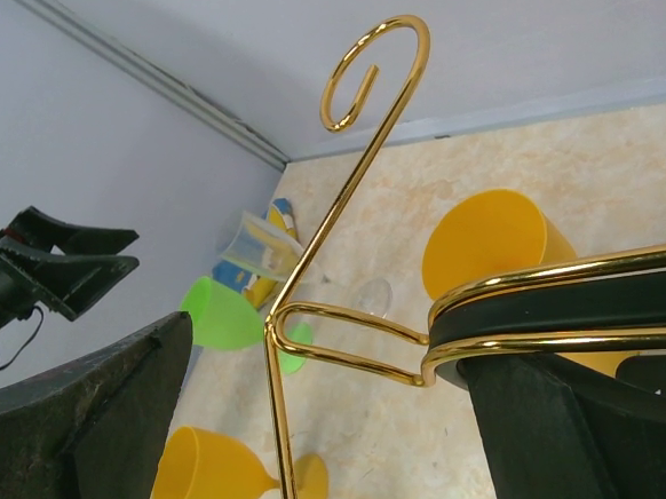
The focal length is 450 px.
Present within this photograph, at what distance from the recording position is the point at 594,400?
76 millimetres

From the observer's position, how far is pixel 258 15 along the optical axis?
0.58 m

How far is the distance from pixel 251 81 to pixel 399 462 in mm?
621

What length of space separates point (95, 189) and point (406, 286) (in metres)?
0.61

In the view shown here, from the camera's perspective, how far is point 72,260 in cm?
44.6

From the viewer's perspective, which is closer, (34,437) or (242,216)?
(34,437)

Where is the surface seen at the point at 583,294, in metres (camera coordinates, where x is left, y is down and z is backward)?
(-0.052, 0.009, -0.092)

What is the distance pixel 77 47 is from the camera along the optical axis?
77.8 centimetres

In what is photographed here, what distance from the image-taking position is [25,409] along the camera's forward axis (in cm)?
7.1

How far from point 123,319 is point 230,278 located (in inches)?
8.54

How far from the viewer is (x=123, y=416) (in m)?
0.10

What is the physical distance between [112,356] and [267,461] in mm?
547

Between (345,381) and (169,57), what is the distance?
63.2cm

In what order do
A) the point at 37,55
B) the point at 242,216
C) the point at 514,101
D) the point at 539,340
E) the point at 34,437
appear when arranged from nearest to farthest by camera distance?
the point at 34,437 → the point at 539,340 → the point at 242,216 → the point at 514,101 → the point at 37,55

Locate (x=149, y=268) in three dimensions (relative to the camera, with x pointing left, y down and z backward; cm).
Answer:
(35.8, 3.7, -87.3)

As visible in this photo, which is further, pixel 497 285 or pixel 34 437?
pixel 497 285

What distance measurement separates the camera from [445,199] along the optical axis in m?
0.55

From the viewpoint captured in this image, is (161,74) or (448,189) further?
(161,74)

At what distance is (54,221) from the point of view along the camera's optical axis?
0.52 m

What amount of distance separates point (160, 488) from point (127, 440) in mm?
393

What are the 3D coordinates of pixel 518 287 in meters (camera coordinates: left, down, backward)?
(-0.043, 0.009, -0.103)

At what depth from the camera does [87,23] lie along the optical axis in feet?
2.53

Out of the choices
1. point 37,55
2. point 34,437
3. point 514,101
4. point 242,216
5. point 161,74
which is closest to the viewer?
point 34,437
